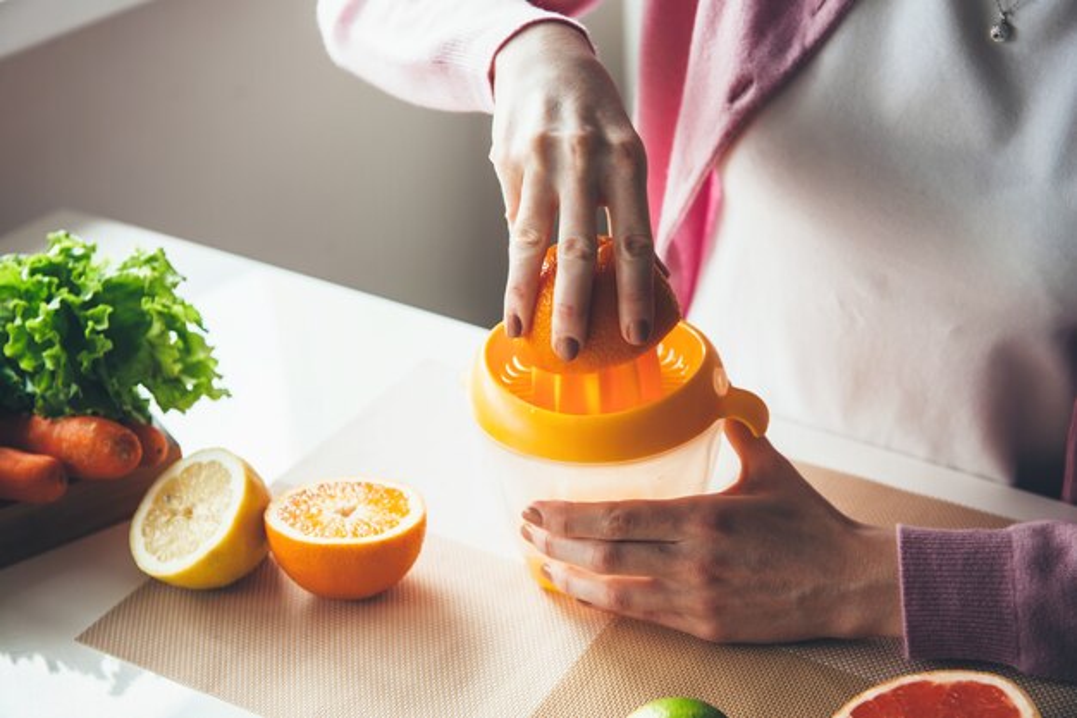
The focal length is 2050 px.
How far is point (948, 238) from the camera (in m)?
1.131
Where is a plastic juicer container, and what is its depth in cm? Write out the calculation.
Pixel: (608, 422)
Edge pixels: (484, 429), (766, 412)
Span in pixels = √((766 - 484)² + (429 - 412)²) = 283 px
Real span ≈ 13.3 cm
Distance = focal length · real span / span in pixels = 2050 · 13.3 / 283 = 96.3 cm
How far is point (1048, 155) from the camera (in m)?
1.076
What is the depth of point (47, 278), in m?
1.045
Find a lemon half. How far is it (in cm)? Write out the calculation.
Pixel: (202, 522)
Edge pixels: (152, 575), (252, 469)
Span in pixels = √((252 - 152)² + (575 - 469)²) = 146 px
Real span ≈ 7.2 cm
Distance = focal length · real span / span in pixels = 2050 · 7.2 / 146 = 101.1 cm
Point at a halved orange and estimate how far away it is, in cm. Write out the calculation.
Pixel: (346, 536)
Edge pixels: (269, 539), (425, 531)
Span in pixels = √((425 - 269)² + (539 - 531)²) = 156 px
Real span ≈ 7.6 cm
Distance = focal length · real span / span in pixels = 2050 · 7.6 / 156 = 99.9 cm
